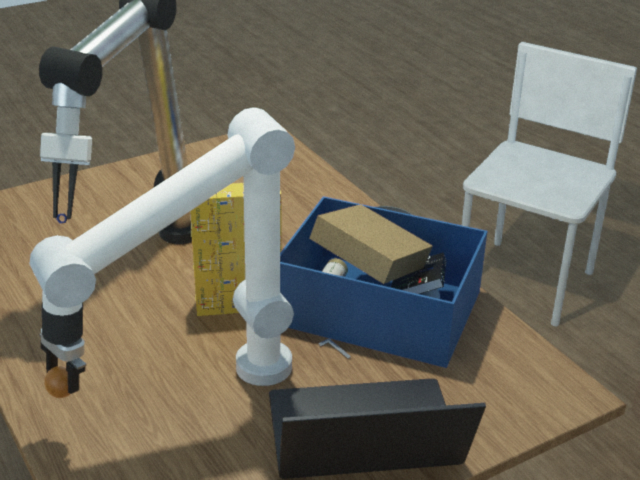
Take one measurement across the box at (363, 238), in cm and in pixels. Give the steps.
True size ≈ 24.0 cm
Opposite edges: (323, 215), (416, 269)
Size in the image = √((416 − 323)² + (269 − 215)²) = 108 px
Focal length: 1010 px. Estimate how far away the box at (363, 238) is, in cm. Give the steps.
Distance = focal length × true size / size in the image = 1010 × 24.0 / 108 = 224.4 cm
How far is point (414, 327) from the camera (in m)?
2.122
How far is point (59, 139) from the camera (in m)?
2.012
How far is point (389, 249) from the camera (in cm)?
215.3
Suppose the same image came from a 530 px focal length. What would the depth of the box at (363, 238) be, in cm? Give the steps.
Distance = focal length × true size / size in the image = 530 × 24.0 / 108 = 117.8 cm
